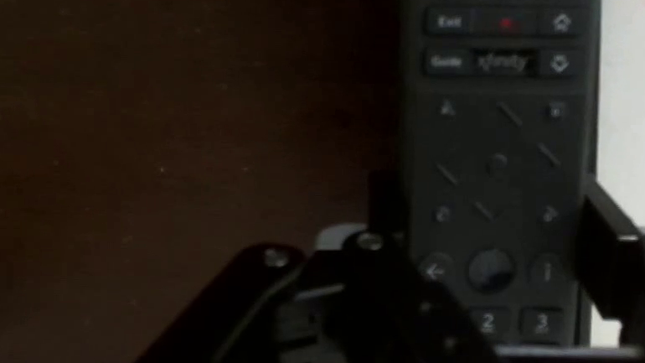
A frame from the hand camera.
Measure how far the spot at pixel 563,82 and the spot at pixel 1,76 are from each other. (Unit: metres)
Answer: approx. 0.173 metres
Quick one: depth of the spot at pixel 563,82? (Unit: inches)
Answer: approx. 5.4 inches
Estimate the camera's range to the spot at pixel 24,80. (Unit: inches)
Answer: approx. 8.0 inches
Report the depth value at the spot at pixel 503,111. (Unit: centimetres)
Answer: approx. 13.9 centimetres
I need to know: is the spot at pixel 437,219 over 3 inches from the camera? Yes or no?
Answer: yes
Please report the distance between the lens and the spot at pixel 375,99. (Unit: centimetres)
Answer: approx. 20.0 centimetres
